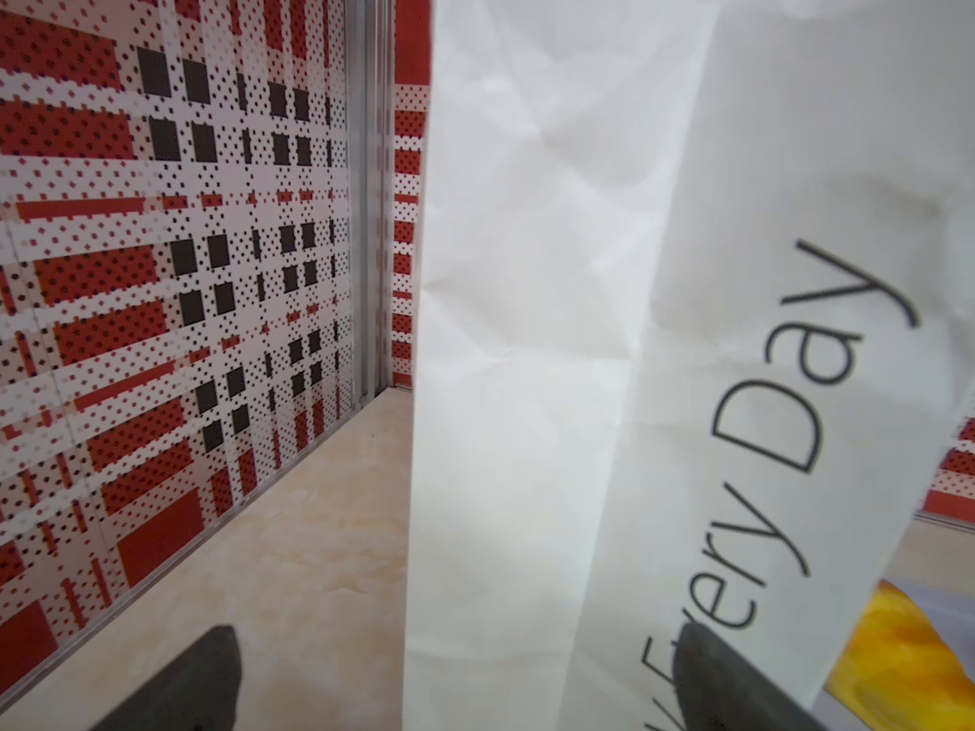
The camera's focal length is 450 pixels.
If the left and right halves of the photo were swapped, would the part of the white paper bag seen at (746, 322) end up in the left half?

yes

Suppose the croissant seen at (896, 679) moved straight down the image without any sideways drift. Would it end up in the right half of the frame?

yes

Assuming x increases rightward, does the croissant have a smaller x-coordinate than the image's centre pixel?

no

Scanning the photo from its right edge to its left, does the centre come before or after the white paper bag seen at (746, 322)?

after

